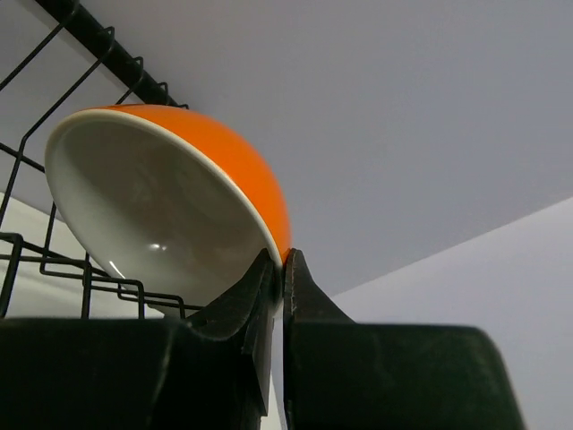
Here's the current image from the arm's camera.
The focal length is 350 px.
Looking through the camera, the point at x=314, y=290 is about 97 mm away.
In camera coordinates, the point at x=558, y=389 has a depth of 438 mm.
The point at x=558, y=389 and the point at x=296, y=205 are 404 mm apart.
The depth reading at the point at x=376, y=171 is 367 mm.
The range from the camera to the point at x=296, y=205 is 378 mm.
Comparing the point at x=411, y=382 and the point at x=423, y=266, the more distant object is the point at x=423, y=266.
